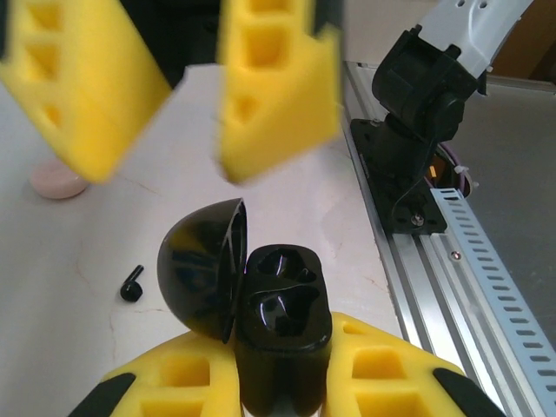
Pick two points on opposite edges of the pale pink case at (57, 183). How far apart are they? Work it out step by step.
Real size ≈ 4.5 cm
Edges: (35, 167), (74, 197)
Apparent size = √((74 - 35)² + (197 - 167)²) = 49 px
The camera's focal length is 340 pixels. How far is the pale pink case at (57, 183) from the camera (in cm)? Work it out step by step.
Distance from the camera = focal length · real size / apparent size = 340 · 4.5 / 49 = 31.2 cm
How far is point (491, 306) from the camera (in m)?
0.307
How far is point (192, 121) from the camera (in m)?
0.437
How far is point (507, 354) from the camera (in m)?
0.277
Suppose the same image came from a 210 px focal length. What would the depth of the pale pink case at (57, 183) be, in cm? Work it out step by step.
Distance from the camera = focal length · real size / apparent size = 210 · 4.5 / 49 = 19.3 cm
